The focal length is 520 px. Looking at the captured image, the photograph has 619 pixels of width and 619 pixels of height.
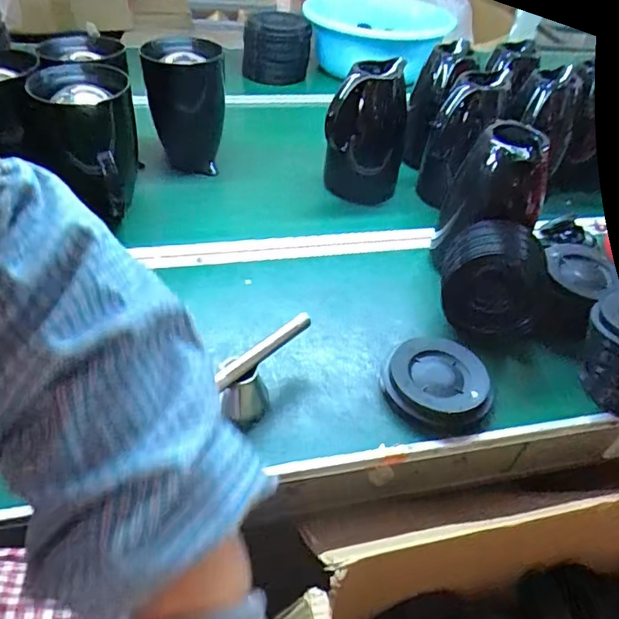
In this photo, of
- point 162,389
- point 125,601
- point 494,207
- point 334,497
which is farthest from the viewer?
point 494,207

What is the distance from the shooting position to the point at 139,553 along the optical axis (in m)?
0.192

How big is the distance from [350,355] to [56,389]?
448mm

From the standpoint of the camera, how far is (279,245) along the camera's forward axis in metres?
0.774

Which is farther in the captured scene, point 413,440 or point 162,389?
point 413,440

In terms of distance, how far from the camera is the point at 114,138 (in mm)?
728

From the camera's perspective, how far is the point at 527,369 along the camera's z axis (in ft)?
2.129

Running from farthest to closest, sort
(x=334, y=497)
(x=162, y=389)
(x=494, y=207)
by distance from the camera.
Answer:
(x=494, y=207)
(x=334, y=497)
(x=162, y=389)

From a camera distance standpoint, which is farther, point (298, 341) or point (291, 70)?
point (291, 70)

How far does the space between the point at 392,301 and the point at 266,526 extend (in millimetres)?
329

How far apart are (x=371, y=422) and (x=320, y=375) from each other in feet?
0.273

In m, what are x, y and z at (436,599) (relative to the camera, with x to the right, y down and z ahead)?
(0.158, 0.360, 0.647)

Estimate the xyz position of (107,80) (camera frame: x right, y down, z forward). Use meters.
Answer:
(-0.296, -0.335, 0.765)

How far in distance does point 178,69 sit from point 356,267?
1.329 feet

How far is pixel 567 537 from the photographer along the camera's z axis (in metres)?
0.598

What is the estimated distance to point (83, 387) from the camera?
215 millimetres

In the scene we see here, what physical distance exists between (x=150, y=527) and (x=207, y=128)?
87.1 cm

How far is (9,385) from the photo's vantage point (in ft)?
0.681

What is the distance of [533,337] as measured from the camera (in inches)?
25.59

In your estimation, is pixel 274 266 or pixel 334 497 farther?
pixel 274 266

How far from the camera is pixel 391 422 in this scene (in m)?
0.567

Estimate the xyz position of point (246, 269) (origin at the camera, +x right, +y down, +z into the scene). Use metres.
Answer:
(-0.089, -0.056, 0.732)

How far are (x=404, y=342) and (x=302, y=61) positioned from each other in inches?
40.77
